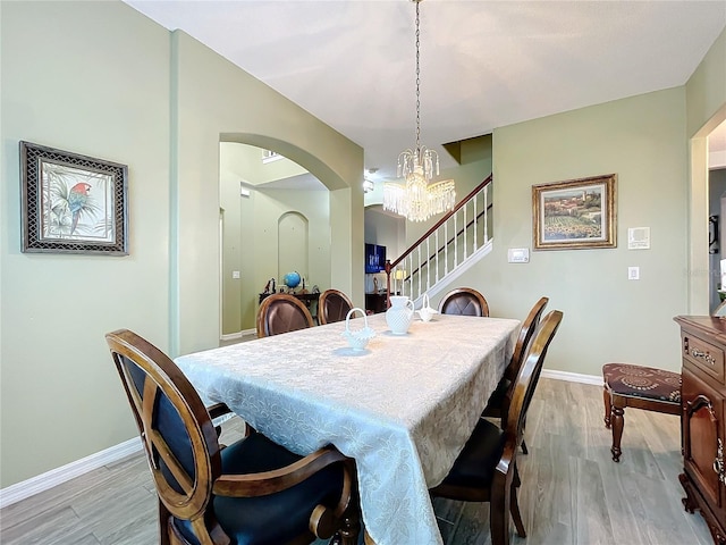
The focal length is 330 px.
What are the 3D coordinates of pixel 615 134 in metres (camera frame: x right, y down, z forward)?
(2.48, -1.35, 3.21)

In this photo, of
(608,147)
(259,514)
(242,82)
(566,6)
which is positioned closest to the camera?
(259,514)

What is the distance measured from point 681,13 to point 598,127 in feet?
4.08

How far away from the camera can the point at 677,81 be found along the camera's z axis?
2.87 m

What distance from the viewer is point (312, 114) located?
3500 mm

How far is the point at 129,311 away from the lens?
211 centimetres

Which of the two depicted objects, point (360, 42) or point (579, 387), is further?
point (579, 387)

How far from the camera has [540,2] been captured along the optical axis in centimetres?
203

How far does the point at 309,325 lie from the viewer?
235cm

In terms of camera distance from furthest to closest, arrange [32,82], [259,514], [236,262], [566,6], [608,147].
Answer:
1. [236,262]
2. [608,147]
3. [566,6]
4. [32,82]
5. [259,514]

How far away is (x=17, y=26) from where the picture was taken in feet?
5.51

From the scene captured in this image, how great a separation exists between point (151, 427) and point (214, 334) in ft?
5.84

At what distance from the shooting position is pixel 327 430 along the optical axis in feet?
3.13

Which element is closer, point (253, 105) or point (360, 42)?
point (360, 42)

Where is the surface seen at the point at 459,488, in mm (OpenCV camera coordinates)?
(338, 753, 1139)

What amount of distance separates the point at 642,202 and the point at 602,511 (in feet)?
9.25

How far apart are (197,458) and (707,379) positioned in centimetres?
190

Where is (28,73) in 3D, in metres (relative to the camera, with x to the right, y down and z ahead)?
(-1.75, -1.04, 1.71)

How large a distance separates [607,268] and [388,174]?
368 centimetres

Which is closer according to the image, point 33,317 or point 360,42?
point 33,317

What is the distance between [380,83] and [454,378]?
8.88ft

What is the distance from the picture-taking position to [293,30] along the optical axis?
7.48 feet

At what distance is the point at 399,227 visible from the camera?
415 inches
